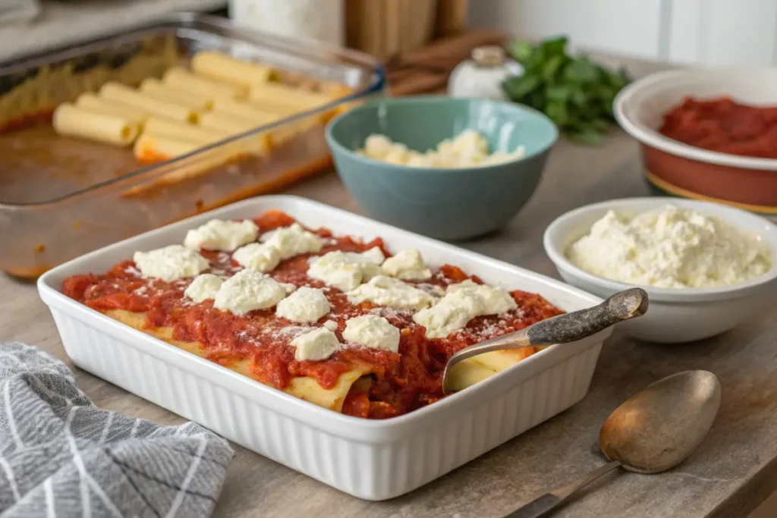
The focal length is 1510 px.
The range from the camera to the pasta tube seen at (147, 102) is 49.6 in.
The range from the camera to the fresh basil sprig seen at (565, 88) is 50.7 in.
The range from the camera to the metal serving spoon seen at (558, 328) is 32.7 in.
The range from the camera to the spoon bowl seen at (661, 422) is 33.8 in.
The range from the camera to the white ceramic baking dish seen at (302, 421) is 31.9 in.
